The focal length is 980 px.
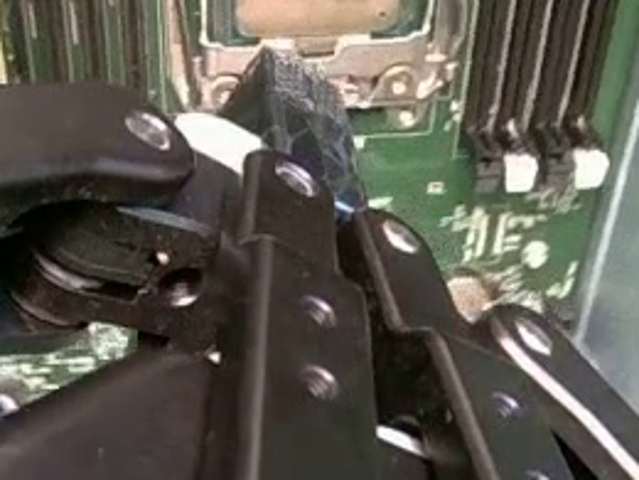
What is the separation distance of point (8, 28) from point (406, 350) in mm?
176

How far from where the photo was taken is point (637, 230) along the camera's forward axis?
299 mm

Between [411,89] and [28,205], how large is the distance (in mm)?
186

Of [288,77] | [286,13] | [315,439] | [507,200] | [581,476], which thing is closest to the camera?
[315,439]

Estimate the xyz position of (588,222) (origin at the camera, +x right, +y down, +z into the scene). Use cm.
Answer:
(8.5, -0.5, 32.2)

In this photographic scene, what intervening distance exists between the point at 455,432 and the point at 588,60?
0.205 metres

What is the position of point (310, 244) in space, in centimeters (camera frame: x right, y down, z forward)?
(-0.1, 0.1, 11.7)

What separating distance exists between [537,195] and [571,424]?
19.7cm

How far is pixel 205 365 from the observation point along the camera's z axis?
9.2 cm

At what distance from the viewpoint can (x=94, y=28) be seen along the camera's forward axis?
250 millimetres

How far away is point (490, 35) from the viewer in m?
0.273

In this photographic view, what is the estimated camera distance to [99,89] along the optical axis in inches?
4.70

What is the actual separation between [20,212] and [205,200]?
0.029 m

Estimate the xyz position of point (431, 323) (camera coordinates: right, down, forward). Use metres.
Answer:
(0.013, 0.010, 0.121)

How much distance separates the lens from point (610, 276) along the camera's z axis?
31.7 centimetres

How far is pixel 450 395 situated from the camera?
10.1 cm

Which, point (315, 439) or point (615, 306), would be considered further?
point (615, 306)

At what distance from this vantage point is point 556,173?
0.284m

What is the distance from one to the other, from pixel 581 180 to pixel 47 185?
21.3 cm

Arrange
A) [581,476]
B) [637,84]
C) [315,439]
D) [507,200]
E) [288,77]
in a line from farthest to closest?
[507,200], [637,84], [288,77], [581,476], [315,439]

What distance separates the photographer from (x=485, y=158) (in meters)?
0.282

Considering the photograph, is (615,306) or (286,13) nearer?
(286,13)

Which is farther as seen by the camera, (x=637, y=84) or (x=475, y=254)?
(x=475, y=254)
